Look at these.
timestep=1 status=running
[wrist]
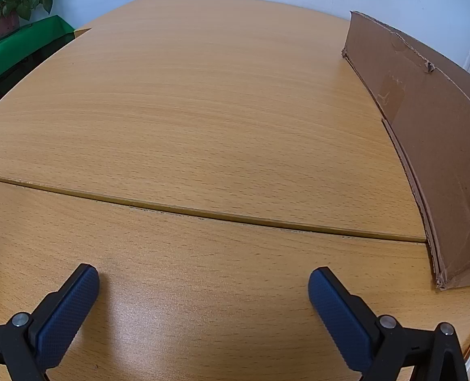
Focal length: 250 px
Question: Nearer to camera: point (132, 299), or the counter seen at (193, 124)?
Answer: Point (132, 299)

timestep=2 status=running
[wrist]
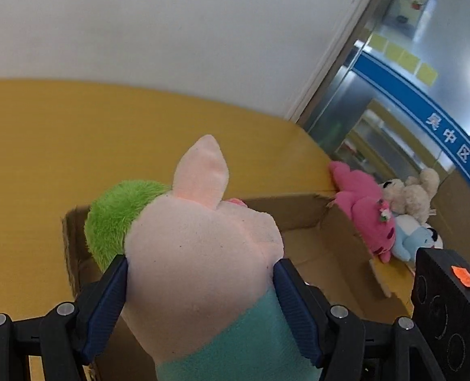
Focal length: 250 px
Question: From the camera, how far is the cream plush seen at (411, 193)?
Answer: Approximately 555 mm

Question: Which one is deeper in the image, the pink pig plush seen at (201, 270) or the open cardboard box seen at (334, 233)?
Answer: The open cardboard box

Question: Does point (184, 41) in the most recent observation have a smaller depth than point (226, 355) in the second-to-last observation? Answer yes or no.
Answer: No

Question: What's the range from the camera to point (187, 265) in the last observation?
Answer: Approximately 96 mm

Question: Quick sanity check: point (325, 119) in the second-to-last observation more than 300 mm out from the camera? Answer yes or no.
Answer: No

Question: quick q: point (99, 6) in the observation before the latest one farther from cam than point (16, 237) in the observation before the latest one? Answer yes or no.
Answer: Yes

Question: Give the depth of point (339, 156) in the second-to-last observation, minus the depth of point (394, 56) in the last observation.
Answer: -530 mm

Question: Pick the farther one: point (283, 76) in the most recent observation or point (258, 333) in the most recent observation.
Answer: Point (283, 76) in the most recent observation

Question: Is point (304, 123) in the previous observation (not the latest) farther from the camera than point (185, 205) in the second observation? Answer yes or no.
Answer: Yes

